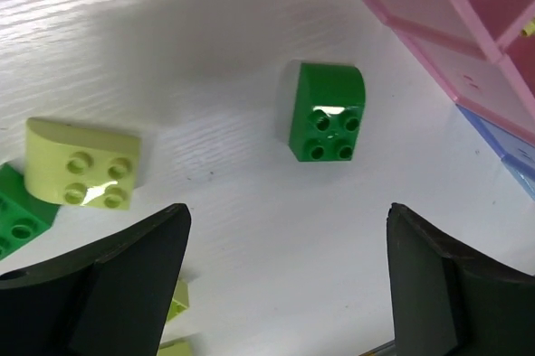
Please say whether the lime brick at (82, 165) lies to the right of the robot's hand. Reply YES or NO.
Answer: NO
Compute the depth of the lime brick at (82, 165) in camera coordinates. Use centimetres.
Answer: Approximately 15.4 cm.
